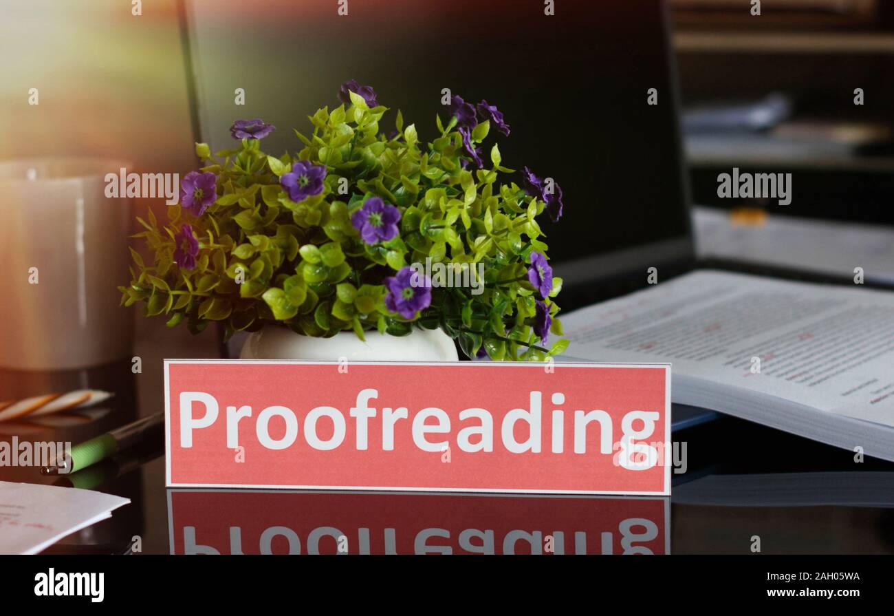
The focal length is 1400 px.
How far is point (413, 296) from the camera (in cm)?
55.1
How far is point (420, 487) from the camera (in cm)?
57.3
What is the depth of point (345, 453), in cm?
57.2
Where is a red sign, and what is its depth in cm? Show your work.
Location: (419, 425)
Endpoints: (168, 421), (669, 431)
Size in pixels = √((669 − 168)² + (431 − 421)²) = 501 px
True size ≈ 20.5 cm
Depth = focal length × true size / size in pixels = 1400 × 20.5 / 501 = 57.3 cm
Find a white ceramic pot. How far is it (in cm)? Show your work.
Location: (351, 347)
Endpoints: (243, 345), (454, 348)
Size in pixels = √((454 − 243)² + (348 − 345)²) = 211 px
True size ≈ 8.8 cm
Depth = focal length × true size / size in pixels = 1400 × 8.8 / 211 = 58.4 cm
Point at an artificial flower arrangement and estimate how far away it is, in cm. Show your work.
Location: (358, 235)
Endpoints: (137, 235), (541, 238)
Size in pixels = √((541 − 137)² + (238 − 235)²) = 404 px
True size ≈ 16.7 cm
Depth = focal length × true size / size in pixels = 1400 × 16.7 / 404 = 57.9 cm
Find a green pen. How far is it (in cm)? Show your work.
Location: (104, 445)
Endpoints: (41, 473), (164, 418)
Size in pixels = √((164 − 41)² + (473 − 418)²) = 135 px
True size ≈ 5.9 cm
Depth = focal length × true size / size in pixels = 1400 × 5.9 / 135 = 61.2 cm
